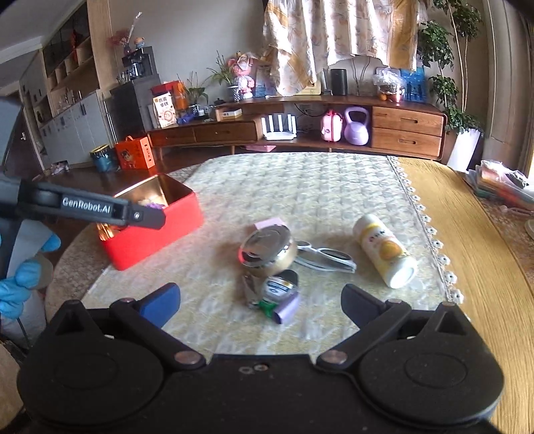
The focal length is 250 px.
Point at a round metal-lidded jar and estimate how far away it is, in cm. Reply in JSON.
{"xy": [267, 252], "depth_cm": 30.8}
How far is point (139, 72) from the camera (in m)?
1.918
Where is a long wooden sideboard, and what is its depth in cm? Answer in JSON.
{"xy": [405, 128], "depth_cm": 133.1}
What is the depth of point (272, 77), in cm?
167.8
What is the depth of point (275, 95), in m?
1.781
